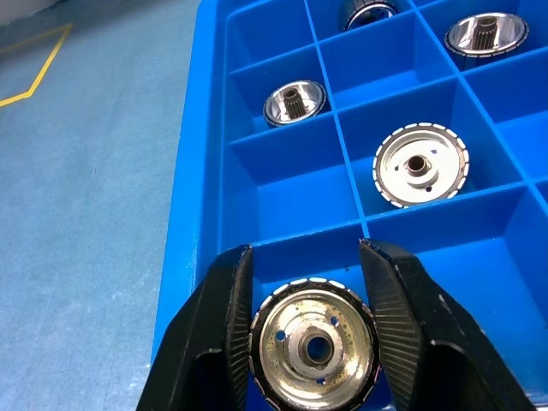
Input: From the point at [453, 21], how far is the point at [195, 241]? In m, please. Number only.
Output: 0.171
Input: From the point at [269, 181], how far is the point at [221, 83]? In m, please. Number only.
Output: 0.056
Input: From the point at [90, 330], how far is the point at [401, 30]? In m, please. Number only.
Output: 0.246
